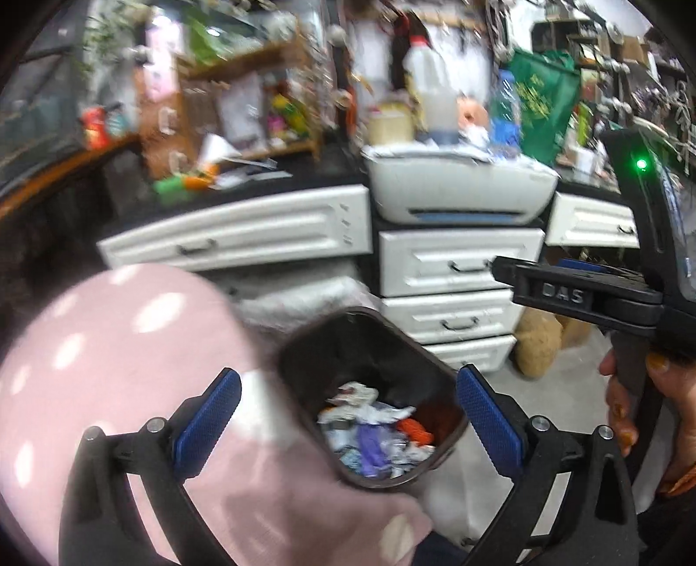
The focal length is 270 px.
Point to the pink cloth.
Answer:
[107,349]

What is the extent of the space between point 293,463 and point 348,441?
40.1cm

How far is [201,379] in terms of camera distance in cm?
18.7

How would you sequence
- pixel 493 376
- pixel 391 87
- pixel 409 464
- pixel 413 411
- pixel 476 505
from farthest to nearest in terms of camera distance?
pixel 493 376, pixel 391 87, pixel 476 505, pixel 413 411, pixel 409 464

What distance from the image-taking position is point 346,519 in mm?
141

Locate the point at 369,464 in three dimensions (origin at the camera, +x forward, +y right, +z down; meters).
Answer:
(0.416, 0.040, 0.334)

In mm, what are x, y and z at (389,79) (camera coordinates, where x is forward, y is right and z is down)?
(669, 130, -646)

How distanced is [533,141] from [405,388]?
66.3cm

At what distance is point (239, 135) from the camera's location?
604 millimetres

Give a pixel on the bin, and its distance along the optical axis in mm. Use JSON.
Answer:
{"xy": [304, 349], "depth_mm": 464}

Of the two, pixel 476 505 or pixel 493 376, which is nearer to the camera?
pixel 476 505

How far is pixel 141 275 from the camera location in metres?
0.339

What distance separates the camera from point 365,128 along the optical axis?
50.0cm

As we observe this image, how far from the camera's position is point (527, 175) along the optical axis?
418 mm

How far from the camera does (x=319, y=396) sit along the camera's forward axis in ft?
1.769

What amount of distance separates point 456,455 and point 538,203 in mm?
748

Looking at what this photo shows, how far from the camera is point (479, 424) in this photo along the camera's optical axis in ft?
0.268

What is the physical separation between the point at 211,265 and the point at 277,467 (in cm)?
56.4

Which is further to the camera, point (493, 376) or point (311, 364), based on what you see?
point (493, 376)
